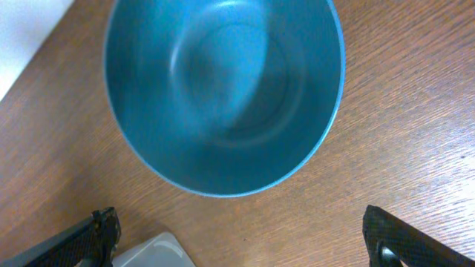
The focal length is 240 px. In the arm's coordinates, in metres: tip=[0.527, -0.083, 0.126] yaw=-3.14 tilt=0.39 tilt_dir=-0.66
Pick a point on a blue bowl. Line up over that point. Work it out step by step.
Blue bowl: at (225, 67)
Spot straight below the gripper: (276, 152)
Offset right in the image ≈ -0.054 m
Offset up in the image ≈ 0.068 m
Image right, in the arm's axes = (cos(yaw), sin(yaw)) = (cos(-3.14), sin(-3.14)) = (-1.000, -0.002)
Image up, in the arm's axes = (-sin(yaw), cos(yaw)) = (0.002, -1.000)
Move = offset right * image right + offset up * image up = -0.054 * (-1.000, -0.002) + 0.068 * (0.002, -1.000) = (0.054, -0.068) m
Target = tip + move = (0.527, -0.083) + (0.054, -0.068) = (0.581, -0.151) m
Distance to move = sqrt(0.054^2 + (-0.068)^2) = 0.087 m
Lined up before the move (within 0.02 m)? 0.087 >= 0.02, so no
